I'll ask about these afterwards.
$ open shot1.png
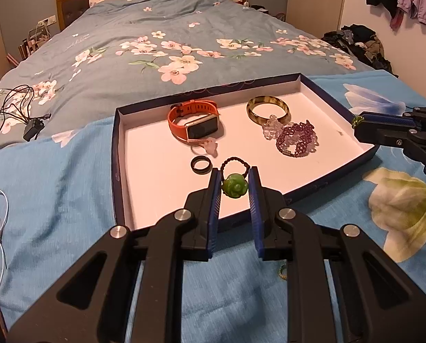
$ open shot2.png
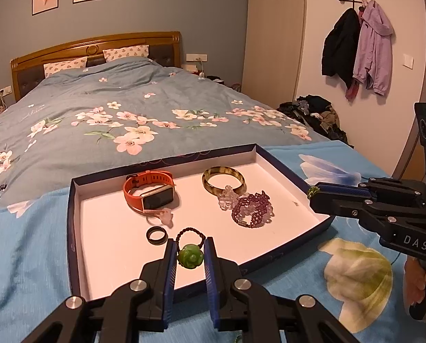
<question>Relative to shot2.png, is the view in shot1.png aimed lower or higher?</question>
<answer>lower</answer>
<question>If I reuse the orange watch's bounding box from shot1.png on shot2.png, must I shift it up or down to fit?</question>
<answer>down</answer>
